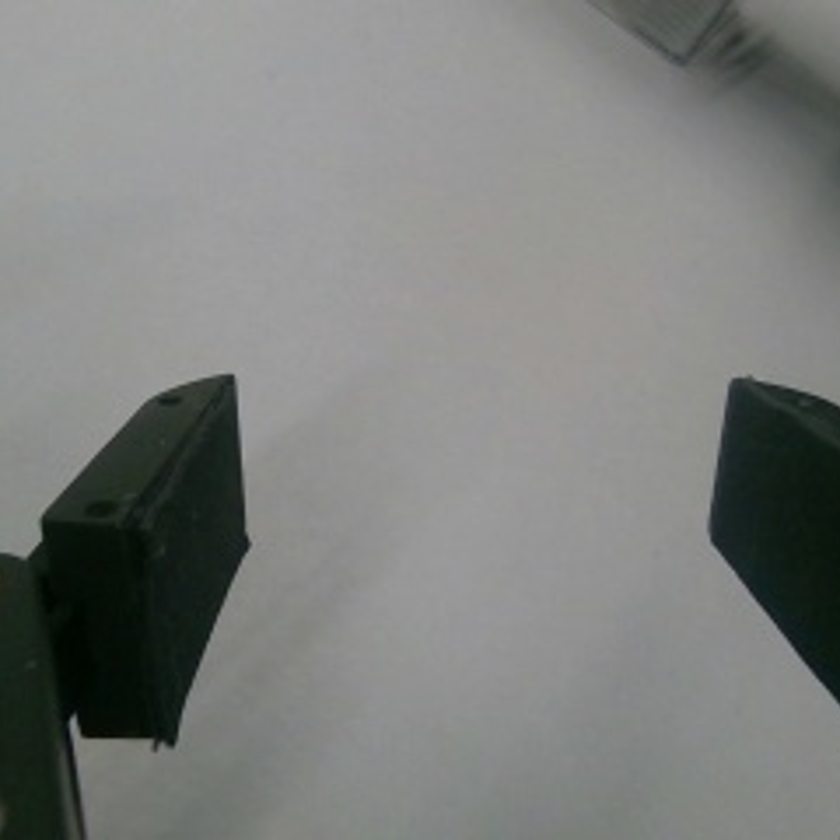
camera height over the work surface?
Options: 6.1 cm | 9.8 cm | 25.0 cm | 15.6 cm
15.6 cm
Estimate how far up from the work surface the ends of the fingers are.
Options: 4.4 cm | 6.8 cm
6.8 cm
